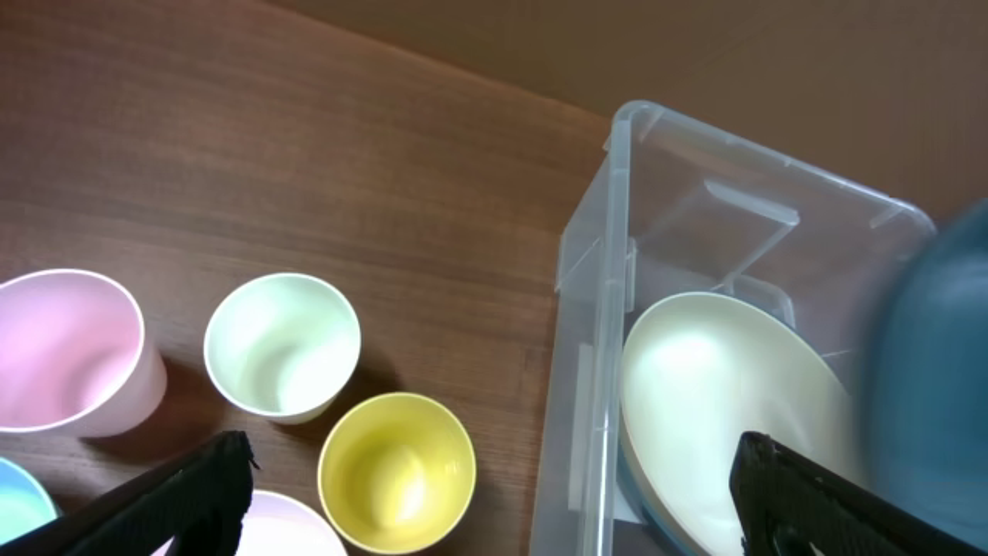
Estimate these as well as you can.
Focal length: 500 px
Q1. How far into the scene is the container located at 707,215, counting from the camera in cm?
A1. 40.5 cm

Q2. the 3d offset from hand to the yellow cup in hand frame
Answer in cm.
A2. left: 6.3 cm, down: 16.7 cm and forward: 16.2 cm

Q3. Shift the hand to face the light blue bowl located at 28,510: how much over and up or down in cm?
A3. left: 23.7 cm and down: 14.4 cm

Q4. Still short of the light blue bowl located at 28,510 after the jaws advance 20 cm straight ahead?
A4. no

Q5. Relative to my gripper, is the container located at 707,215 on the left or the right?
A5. right

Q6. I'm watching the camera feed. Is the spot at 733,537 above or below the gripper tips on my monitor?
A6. below

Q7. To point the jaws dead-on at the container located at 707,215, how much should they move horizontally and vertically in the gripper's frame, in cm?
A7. right: 17.1 cm and down: 6.0 cm

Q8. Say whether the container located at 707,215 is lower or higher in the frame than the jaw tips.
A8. higher

